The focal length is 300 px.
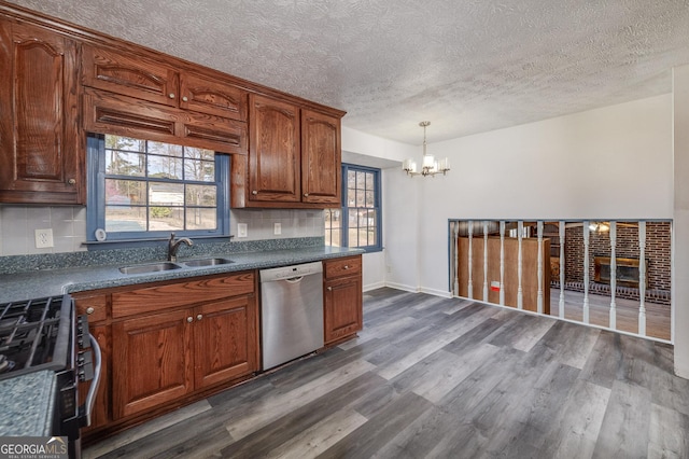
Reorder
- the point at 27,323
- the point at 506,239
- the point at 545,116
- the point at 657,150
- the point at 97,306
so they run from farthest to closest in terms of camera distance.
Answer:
1. the point at 506,239
2. the point at 545,116
3. the point at 657,150
4. the point at 97,306
5. the point at 27,323

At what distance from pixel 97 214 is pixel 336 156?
6.84 feet

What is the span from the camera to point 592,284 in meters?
6.87

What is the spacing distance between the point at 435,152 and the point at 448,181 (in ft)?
1.71

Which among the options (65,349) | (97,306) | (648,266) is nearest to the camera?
(65,349)

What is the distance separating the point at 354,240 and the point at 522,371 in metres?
2.89

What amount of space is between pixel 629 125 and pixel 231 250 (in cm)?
411

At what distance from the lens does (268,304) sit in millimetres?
2312

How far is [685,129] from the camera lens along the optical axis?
2283 mm

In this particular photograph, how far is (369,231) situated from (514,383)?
3144mm

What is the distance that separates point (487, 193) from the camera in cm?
405

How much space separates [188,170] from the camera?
257cm

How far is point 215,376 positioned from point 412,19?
2614 millimetres

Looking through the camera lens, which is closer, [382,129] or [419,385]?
[419,385]

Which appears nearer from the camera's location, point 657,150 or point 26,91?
point 26,91

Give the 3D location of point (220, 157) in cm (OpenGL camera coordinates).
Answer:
(-113, 65, -272)

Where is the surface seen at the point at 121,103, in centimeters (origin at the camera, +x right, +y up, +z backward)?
(-145, 81, -194)

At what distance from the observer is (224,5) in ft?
5.35

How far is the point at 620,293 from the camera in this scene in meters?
6.44

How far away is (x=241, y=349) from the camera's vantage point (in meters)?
2.19

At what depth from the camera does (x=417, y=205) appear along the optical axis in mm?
4734

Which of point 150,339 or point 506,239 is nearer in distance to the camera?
point 150,339

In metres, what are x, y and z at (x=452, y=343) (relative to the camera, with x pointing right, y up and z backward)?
(1.05, -1.11, -2.91)
